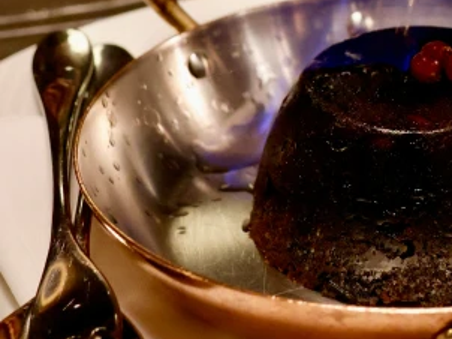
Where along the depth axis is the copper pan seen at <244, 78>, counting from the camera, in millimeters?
503
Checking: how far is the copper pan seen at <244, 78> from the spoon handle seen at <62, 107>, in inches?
2.2
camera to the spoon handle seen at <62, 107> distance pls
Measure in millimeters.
474
